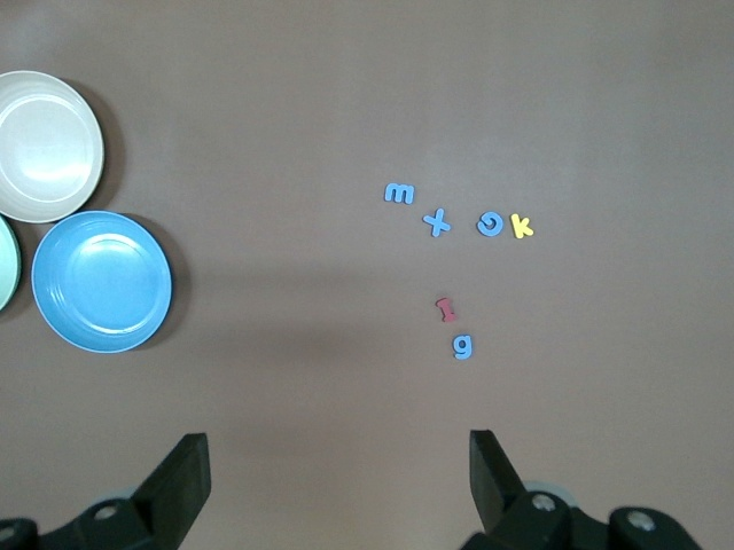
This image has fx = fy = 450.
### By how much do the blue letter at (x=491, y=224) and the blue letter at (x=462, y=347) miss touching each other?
14 cm

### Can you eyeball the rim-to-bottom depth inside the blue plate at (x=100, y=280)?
2 cm

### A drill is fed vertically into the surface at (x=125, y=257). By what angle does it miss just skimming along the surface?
88 degrees

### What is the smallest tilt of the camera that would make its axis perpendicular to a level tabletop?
7 degrees

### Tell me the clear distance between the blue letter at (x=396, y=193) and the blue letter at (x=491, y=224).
9 cm

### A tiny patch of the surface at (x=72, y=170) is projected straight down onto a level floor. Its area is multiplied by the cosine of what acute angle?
2 degrees

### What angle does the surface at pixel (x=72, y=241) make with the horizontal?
22 degrees

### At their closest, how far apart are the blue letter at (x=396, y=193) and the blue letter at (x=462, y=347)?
19 cm

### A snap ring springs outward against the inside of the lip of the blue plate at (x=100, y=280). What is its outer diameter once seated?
18 cm

